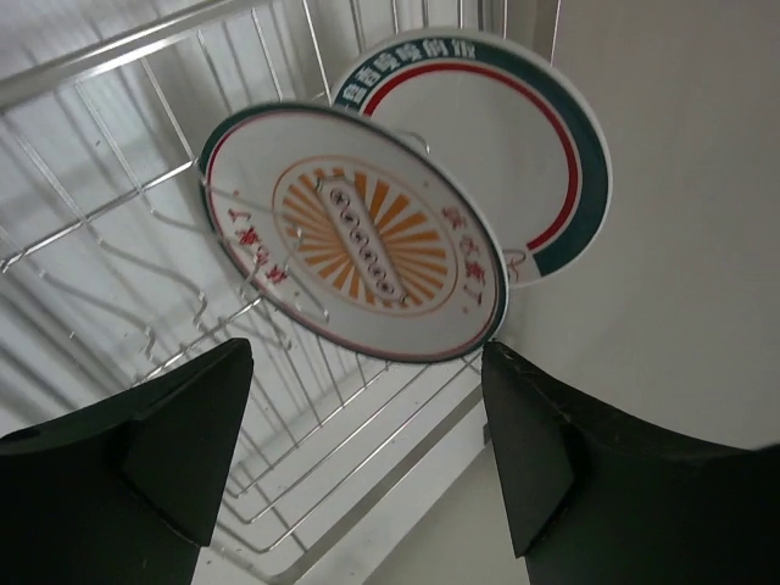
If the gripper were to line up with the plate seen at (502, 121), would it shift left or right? Right
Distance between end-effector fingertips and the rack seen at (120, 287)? Approximately 20.4 cm
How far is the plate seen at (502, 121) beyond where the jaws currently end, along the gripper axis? Approximately 16.4 cm
